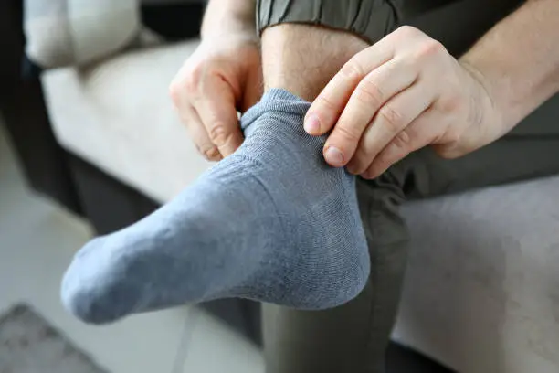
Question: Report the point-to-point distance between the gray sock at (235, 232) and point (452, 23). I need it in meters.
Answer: 0.338 metres

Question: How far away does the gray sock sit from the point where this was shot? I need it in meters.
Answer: 0.718 metres

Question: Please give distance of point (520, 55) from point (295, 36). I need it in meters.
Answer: 0.199 metres

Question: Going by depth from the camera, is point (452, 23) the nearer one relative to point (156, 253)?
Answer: Nope

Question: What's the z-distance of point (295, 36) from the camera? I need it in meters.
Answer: 0.857 metres

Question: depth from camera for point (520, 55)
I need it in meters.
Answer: 0.862 metres

